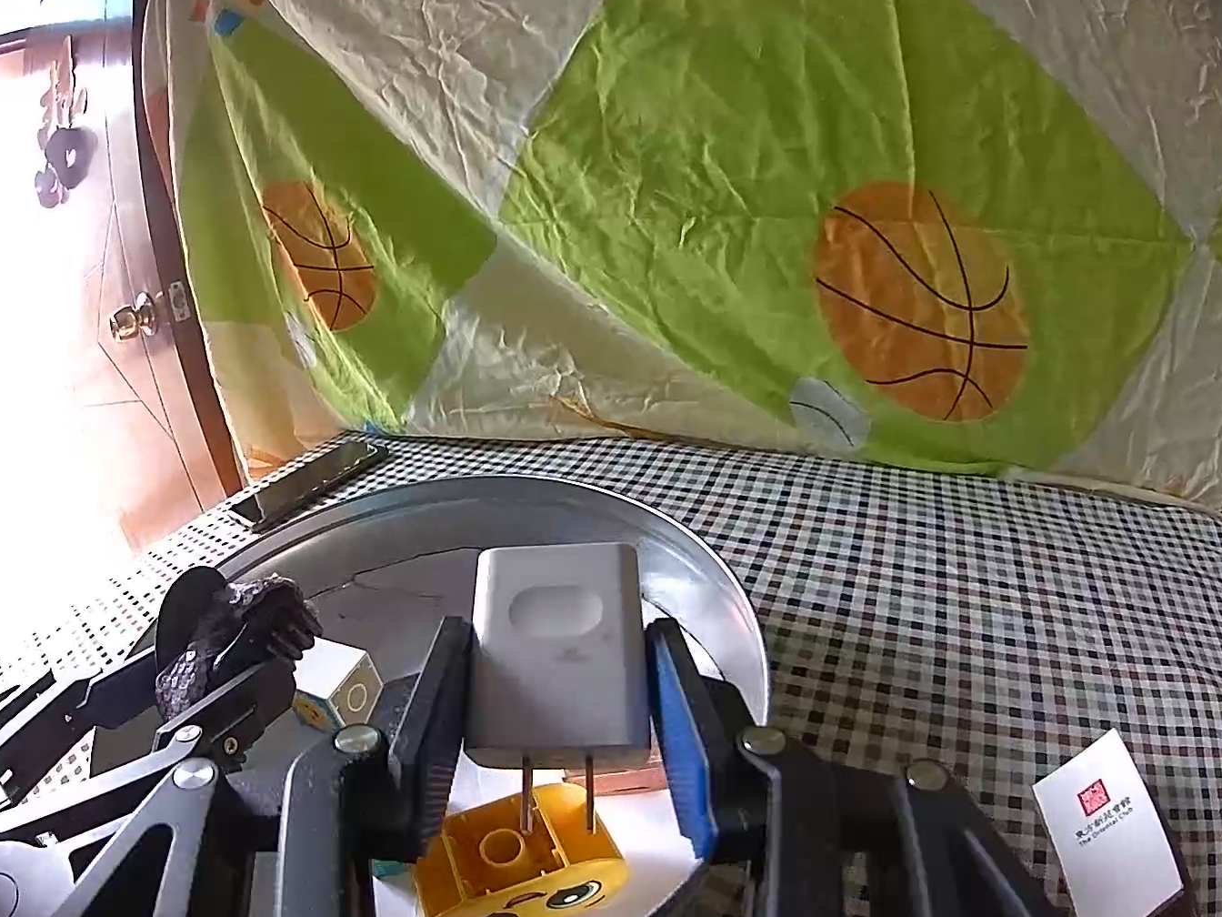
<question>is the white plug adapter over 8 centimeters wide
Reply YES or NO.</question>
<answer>NO</answer>
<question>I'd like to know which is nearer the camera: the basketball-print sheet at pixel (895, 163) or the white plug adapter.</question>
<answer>the white plug adapter</answer>
